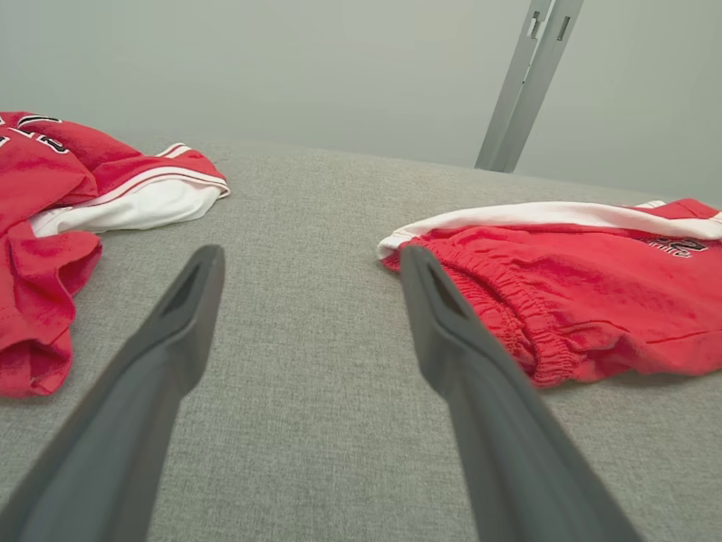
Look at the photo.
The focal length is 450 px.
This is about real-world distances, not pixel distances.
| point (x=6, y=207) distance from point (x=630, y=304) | 37.1cm |
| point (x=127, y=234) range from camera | 28.5cm |
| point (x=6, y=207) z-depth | 23.4cm |
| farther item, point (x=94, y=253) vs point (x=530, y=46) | point (x=530, y=46) |
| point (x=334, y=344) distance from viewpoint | 24.7cm |
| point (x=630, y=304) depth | 27.6cm |
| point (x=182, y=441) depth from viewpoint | 19.2cm |
